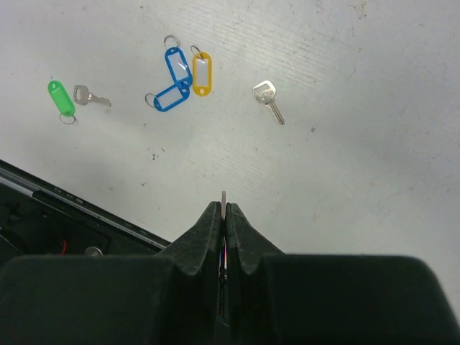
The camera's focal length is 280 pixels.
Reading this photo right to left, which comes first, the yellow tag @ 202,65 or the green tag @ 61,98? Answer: the yellow tag
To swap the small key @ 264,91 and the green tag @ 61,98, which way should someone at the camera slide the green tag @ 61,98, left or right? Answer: right
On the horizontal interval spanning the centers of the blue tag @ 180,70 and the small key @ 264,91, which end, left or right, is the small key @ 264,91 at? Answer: right
